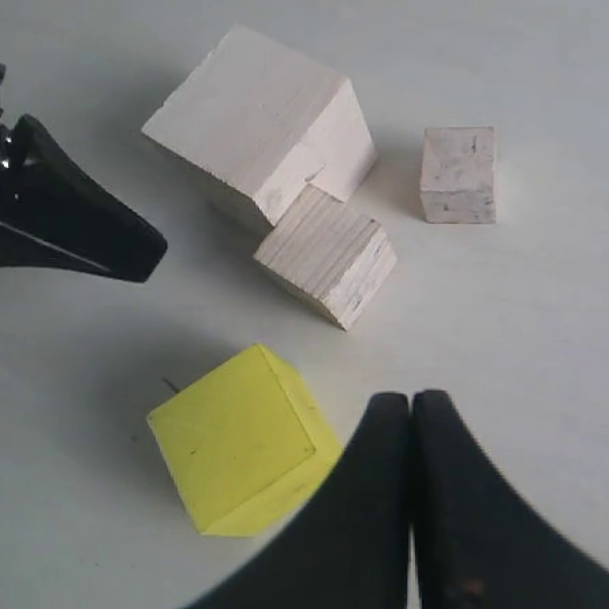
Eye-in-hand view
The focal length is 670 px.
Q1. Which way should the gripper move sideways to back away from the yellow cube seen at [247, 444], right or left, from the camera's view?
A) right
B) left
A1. A

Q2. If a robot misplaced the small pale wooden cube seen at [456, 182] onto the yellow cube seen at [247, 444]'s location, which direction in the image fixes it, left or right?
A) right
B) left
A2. A

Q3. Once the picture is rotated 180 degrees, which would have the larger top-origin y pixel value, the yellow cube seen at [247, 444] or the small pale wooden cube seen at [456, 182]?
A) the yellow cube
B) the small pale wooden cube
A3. B

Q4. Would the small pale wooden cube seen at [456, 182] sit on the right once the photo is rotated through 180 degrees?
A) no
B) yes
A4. A

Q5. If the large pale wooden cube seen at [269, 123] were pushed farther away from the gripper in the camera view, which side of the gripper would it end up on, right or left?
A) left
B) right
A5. A

